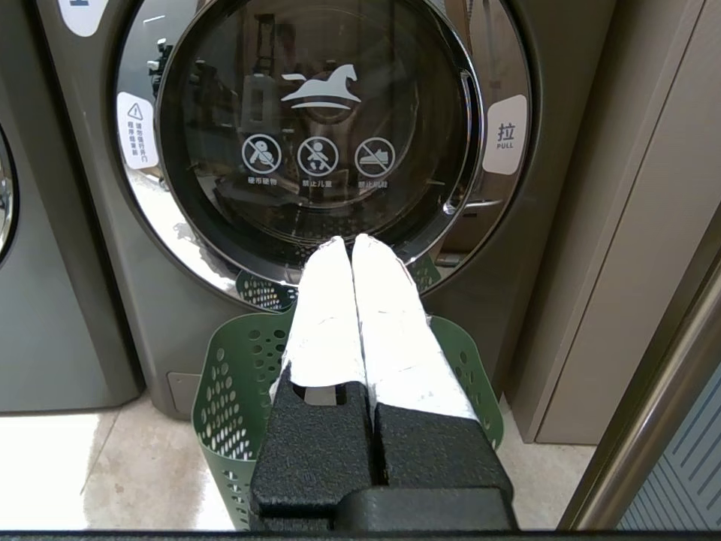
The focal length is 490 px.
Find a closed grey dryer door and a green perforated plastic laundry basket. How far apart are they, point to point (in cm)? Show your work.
Closed grey dryer door: pixel (315, 143), depth ≈ 61.8 cm
Green perforated plastic laundry basket: pixel (224, 390), depth ≈ 73.9 cm
Offset in the image plane ≈ 37.0 cm
Depth offset = 73.9 − 61.8 = 12.1 cm
Total distance = √(offset in the image plane² + depth offset²) = √(37.0² + 12.1²) = 38.9 cm
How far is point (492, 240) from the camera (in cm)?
67.6
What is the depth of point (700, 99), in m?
0.543
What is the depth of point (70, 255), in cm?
76.8
